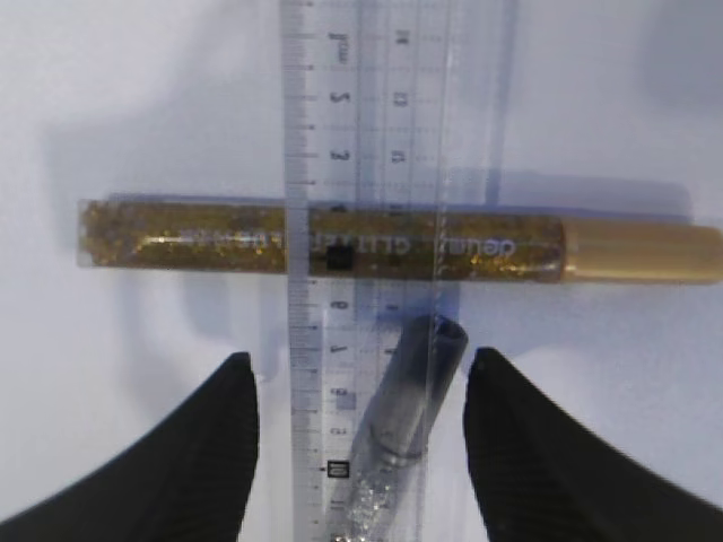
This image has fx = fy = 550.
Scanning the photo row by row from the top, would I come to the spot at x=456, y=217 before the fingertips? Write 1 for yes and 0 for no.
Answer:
1
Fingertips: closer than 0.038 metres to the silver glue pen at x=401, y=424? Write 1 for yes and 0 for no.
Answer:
1
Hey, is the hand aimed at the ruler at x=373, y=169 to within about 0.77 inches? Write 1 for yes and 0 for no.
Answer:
0
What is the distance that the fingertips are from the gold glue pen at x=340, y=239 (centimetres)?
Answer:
3.1
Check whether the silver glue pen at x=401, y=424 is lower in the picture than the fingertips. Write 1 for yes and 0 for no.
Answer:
1
